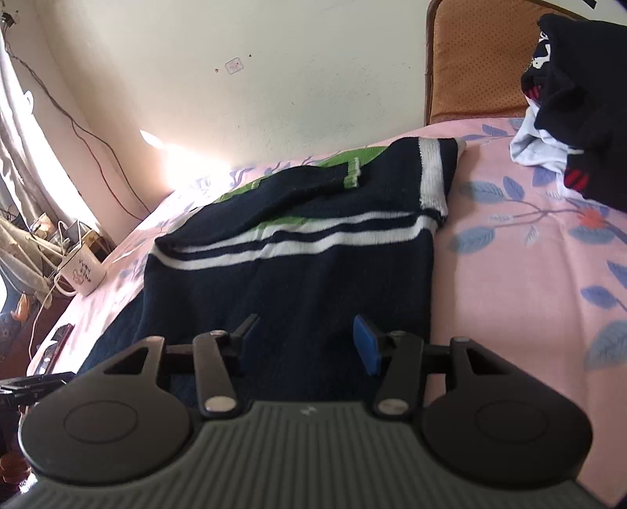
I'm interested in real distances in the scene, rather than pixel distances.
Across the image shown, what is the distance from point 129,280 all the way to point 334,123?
433 millimetres

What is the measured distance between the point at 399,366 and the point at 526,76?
32.5 cm

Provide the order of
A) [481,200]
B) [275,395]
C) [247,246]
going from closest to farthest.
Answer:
1. [275,395]
2. [481,200]
3. [247,246]

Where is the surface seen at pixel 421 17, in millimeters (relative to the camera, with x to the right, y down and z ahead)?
(152, -323, 282)

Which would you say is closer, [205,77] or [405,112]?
[405,112]

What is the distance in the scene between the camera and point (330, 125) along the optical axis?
0.46 m

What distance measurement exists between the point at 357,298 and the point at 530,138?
23.4 centimetres

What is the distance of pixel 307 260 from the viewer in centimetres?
26.0

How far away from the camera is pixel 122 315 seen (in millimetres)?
321

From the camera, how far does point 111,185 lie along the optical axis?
2.385ft

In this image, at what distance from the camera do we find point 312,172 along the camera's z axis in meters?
0.37

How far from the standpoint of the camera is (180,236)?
1.259 feet

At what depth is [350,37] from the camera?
34.1 centimetres

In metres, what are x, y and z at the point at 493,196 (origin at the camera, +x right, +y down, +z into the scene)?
(0.167, -0.054, 0.227)

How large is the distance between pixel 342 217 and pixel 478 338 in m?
0.17

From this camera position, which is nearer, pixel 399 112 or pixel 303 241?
pixel 303 241

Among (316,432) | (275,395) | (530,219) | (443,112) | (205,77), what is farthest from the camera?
(205,77)

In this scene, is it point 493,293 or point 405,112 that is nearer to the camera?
point 493,293

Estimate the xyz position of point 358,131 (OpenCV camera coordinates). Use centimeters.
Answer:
(8.2, -20.4, 45.2)

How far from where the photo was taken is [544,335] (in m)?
0.13

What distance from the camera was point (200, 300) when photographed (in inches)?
10.85

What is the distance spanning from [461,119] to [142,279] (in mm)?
534

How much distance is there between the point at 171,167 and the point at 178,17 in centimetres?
37.8
